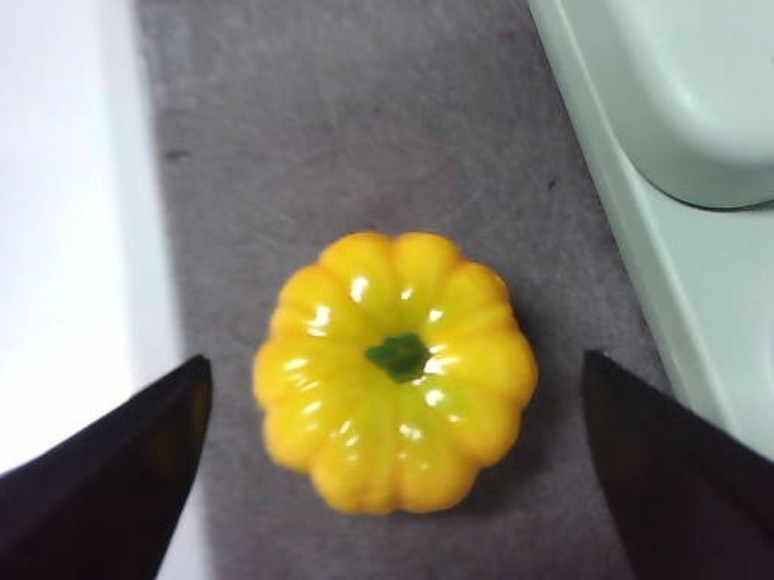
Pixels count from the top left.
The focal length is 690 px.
Prompt: Suppose a half-photo thumbnail must exclude the pale strip. Which half, left or right, should it show?
[a] right
[b] left
Response: a

Prompt: Measuring in pixels up from the bottom edge of the photo, is the pumpkin at a greater height than the pale strip?
[a] yes
[b] no
Response: b

Prompt: If the pale strip were slid straight up to the top edge of the photo, would it still be in the right half?
[a] yes
[b] no
Response: b

